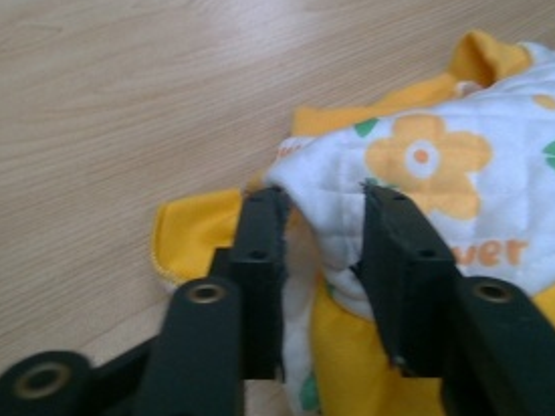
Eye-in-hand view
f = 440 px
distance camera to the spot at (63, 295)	15 centimeters
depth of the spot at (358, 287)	11 centimeters
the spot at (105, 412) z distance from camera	6 centimeters
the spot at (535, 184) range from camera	12 centimeters
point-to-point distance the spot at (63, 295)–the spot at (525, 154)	15 centimeters
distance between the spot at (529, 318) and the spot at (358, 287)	5 centimeters
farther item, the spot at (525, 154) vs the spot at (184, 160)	the spot at (184, 160)
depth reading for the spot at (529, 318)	6 centimeters
